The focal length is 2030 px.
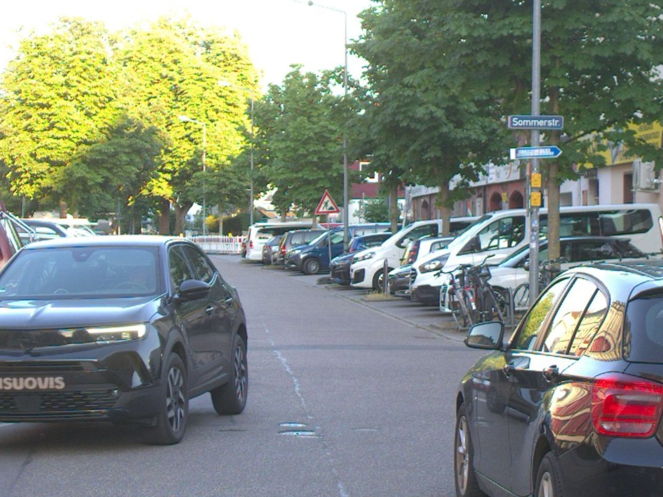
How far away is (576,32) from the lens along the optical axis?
32.7 meters

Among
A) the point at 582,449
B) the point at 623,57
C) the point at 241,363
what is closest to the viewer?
the point at 582,449

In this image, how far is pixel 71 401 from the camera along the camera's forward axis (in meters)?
14.1

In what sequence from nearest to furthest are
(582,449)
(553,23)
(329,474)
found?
(582,449) → (329,474) → (553,23)

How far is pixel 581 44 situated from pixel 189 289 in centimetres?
1853

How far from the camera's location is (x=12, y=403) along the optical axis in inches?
564

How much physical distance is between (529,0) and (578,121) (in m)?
3.69

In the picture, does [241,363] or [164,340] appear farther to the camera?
[241,363]

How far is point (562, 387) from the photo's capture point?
28.1 ft

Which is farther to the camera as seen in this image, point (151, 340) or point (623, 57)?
point (623, 57)

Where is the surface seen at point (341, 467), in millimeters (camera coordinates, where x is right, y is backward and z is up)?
(67, -13423, -1438)

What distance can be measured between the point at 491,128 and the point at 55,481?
3527 centimetres

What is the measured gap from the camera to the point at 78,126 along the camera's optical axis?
260 ft

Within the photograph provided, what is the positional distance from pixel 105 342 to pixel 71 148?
65.5 meters

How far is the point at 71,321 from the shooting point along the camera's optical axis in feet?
46.9

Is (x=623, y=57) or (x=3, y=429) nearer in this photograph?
(x=3, y=429)

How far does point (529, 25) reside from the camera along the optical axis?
105ft

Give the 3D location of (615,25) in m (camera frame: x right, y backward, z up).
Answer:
(4.47, -32.18, 3.49)

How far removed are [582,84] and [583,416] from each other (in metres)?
25.1

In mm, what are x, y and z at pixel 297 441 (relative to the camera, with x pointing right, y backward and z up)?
(-252, -14994, -1418)

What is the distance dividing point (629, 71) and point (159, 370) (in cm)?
2045

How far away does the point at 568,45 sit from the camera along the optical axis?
108ft

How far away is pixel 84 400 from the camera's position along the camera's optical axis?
14.1 metres
